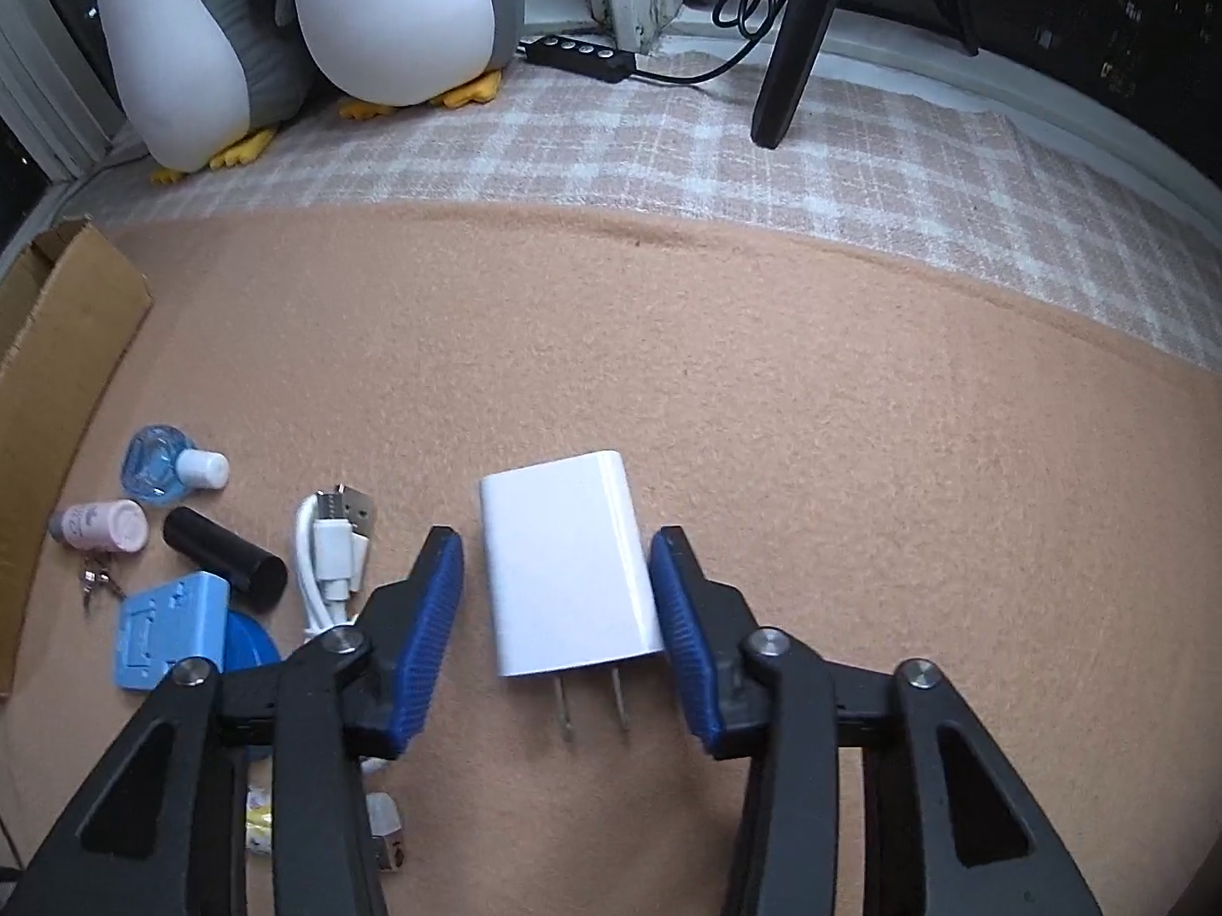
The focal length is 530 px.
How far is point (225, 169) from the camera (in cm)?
29.3
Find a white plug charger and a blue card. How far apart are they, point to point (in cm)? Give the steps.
White plug charger: at (565, 563), depth ≈ 10.7 cm
Blue card: at (167, 631), depth ≈ 11.9 cm
Offset across the image ≈ 12.7 cm
Depth offset = 11.9 - 10.7 = 1.2 cm
Total distance = sqrt(offset across the image^2 + depth offset^2) = sqrt(12.7^2 + 1.2^2) = 12.8 cm
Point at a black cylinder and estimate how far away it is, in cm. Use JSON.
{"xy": [223, 559], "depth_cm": 13.2}
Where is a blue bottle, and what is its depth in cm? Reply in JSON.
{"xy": [163, 464], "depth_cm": 15.8}
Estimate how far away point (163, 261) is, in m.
0.250
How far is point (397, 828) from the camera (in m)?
0.099
